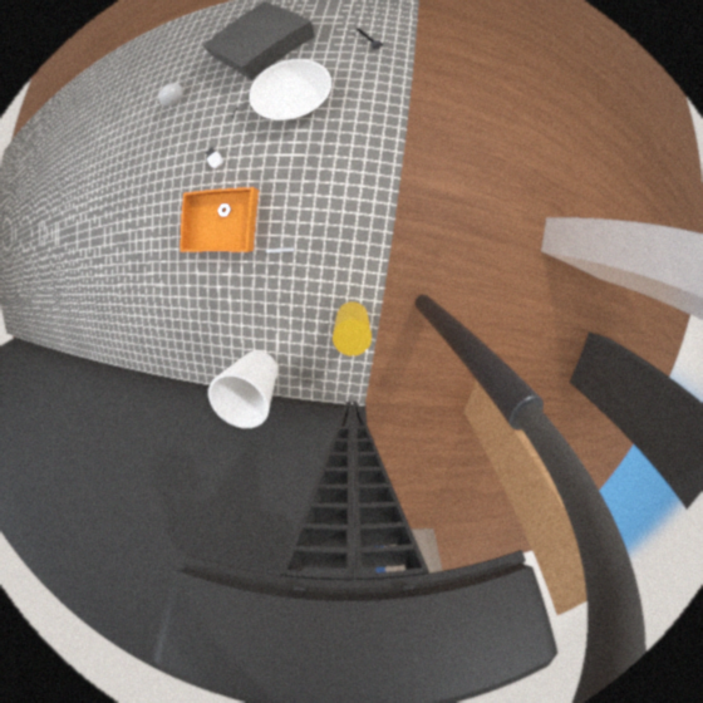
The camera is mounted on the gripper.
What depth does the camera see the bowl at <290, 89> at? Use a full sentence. The camera sees the bowl at <290, 89> at a depth of 23.8 cm.
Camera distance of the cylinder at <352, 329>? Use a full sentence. From where the picture was taken, the cylinder at <352, 329> is about 30.4 cm away.
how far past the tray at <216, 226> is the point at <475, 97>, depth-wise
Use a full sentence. Along the depth axis, the point at <475, 97> lies beyond the tray at <216, 226> by 48.2 cm.
